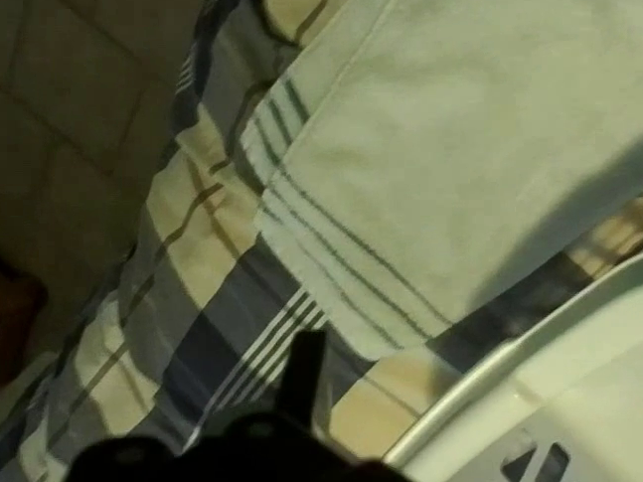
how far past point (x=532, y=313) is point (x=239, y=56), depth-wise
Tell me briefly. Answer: Depth difference is 10.1 centimeters.
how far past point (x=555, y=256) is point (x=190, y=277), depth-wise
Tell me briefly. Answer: Depth difference is 21.9 centimeters.
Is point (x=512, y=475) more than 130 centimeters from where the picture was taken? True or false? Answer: False.
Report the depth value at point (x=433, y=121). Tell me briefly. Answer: Around 50.4 centimeters.
